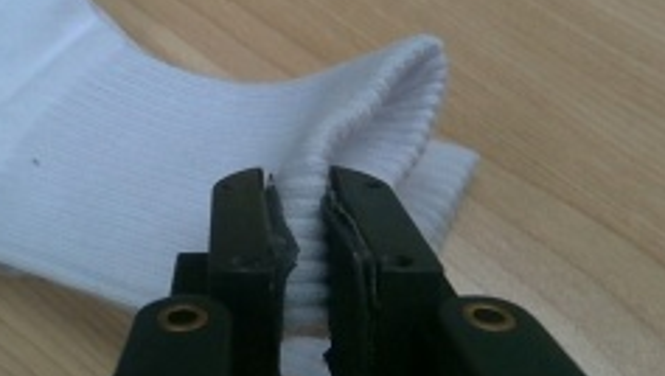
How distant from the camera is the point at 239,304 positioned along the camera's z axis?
7.3cm

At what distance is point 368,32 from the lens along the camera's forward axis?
19.0 cm

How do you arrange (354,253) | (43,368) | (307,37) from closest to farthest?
(354,253), (43,368), (307,37)

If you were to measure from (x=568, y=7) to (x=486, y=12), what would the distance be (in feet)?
0.076

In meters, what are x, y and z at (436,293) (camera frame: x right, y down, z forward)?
(0.012, 0.012, 0.075)

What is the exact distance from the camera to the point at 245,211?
8.7 centimetres

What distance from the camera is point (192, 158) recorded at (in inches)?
6.68

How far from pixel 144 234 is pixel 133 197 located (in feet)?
0.039

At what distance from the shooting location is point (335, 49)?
0.187 metres

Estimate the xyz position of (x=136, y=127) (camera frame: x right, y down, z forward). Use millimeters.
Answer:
(-58, -18, 173)

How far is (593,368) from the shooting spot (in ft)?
0.478

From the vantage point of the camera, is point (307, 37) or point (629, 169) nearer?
point (629, 169)

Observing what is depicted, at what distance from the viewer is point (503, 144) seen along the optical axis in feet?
0.562

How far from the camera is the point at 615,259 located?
0.515ft

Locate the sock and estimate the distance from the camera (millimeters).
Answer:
[183,155], 170 millimeters

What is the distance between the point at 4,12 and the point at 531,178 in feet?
0.543

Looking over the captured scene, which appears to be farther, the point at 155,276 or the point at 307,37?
the point at 307,37

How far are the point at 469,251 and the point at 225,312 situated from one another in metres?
0.100
